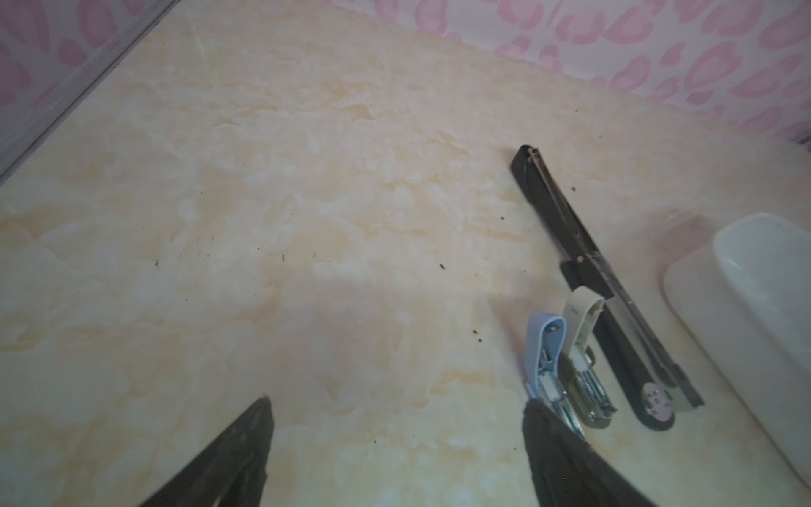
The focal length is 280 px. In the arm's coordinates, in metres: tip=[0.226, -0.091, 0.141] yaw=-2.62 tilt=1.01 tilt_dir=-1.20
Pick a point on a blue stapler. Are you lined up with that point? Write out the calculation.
Blue stapler: pixel (546, 351)
Where the gripper would land, going straight down: (350, 425)
Offset right in the picture ≈ 0.150 m
Offset up in the picture ≈ 0.046 m
Picture right, in the arm's axes = (cos(yaw), sin(yaw)) = (cos(-2.62), sin(-2.62)) = (-0.867, -0.498)
Picture up, in the arm's axes = (-sin(yaw), cos(yaw)) = (0.498, -0.867)
Move = offset right · picture right + offset up · picture up = 0.150 · (-0.867, -0.498) + 0.046 · (0.498, -0.867) = (-0.107, -0.115) m
New position = tip + move = (0.226, -0.091) + (-0.107, -0.115) = (0.119, -0.206) m
Length of the move = √((-0.107)² + (-0.115)²) = 0.157 m
Lined up (within 0.02 m)? 0.157 ≥ 0.02, so no
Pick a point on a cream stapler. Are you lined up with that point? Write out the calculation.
Cream stapler: pixel (581, 324)
Where the gripper would land, going straight down: (350, 425)
Offset right in the picture ≈ 0.163 m
Offset up in the picture ≈ 0.060 m
Picture right, in the arm's axes = (cos(yaw), sin(yaw)) = (cos(-2.62), sin(-2.62)) = (-0.867, -0.498)
Picture up, in the arm's axes = (-sin(yaw), cos(yaw)) = (0.498, -0.867)
Move = offset right · picture right + offset up · picture up = 0.163 · (-0.867, -0.498) + 0.060 · (0.498, -0.867) = (-0.111, -0.133) m
New position = tip + move = (0.226, -0.091) + (-0.111, -0.133) = (0.115, -0.224) m
Length of the move = √((-0.111)² + (-0.133)²) = 0.173 m
Lined up (within 0.02 m)? 0.173 ≥ 0.02, so no
